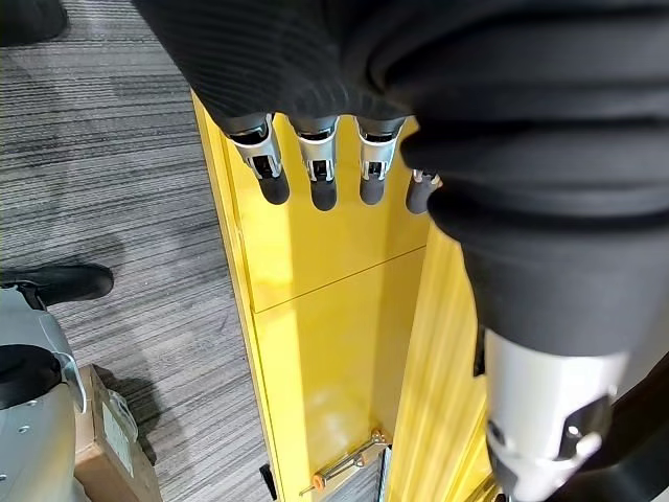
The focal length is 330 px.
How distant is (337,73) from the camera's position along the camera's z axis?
0.071 meters

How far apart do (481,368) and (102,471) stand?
2.192ft

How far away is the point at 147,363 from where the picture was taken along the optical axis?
0.682 m

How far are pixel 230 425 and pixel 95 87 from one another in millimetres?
799

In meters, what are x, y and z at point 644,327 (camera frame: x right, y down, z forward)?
(0.053, 0.010, 0.057)

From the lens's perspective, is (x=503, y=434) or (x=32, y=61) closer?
(x=503, y=434)

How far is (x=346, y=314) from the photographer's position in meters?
0.658

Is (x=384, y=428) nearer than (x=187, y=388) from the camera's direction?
No

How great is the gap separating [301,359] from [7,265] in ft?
1.616

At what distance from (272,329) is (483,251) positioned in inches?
21.26

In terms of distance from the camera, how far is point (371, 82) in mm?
63

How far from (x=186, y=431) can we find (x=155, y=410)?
117 mm

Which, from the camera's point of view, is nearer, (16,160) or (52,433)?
(52,433)

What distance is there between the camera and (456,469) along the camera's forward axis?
0.191 metres

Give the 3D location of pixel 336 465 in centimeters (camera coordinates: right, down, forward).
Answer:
(-1.7, 56.0, 93.9)

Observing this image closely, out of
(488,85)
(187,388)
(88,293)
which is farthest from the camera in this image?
(187,388)

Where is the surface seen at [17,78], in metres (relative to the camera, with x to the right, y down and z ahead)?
(-0.438, -0.258, 0.433)

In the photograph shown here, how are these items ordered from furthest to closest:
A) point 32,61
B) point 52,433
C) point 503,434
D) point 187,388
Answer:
point 187,388 > point 32,61 > point 52,433 > point 503,434

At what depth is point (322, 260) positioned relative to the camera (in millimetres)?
560

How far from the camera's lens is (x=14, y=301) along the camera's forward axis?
455mm

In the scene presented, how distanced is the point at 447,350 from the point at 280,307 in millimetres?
427

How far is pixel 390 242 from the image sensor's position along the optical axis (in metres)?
0.634

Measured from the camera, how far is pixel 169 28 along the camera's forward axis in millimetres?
64
